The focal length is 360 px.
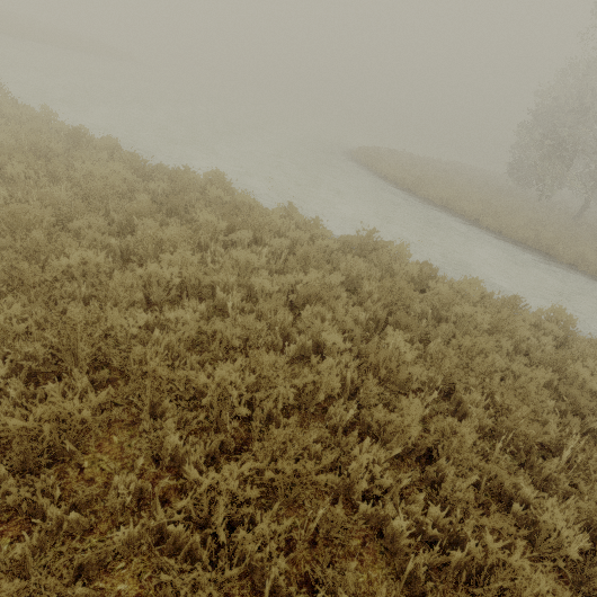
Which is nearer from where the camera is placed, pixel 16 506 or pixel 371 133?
pixel 16 506

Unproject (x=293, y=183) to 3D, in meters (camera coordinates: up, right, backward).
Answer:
(4.55, -0.15, -14.26)

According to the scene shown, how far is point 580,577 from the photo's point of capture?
3093mm

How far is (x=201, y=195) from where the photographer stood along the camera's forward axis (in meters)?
8.59

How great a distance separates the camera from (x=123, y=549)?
2546mm

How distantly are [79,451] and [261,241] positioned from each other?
510 cm

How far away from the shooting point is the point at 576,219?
75.6 ft

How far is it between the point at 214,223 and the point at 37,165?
10.9 feet

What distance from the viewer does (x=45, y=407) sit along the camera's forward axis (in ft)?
8.71

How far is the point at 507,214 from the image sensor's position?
1816 centimetres

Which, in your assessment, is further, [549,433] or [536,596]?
[549,433]

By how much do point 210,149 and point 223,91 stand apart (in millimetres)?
30729

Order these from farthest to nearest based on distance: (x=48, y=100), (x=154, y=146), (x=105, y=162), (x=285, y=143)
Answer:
(x=285, y=143) > (x=48, y=100) > (x=154, y=146) > (x=105, y=162)

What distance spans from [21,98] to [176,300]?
13.9 meters

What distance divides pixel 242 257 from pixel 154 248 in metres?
1.37

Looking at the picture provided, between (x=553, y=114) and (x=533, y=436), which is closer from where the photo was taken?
(x=533, y=436)

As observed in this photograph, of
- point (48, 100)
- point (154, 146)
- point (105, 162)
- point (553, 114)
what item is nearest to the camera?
point (105, 162)

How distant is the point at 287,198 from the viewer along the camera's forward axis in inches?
472

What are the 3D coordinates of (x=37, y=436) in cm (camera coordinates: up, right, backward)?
(-107, -202, -292)

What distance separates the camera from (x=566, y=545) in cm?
300

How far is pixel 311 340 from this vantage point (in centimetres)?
483
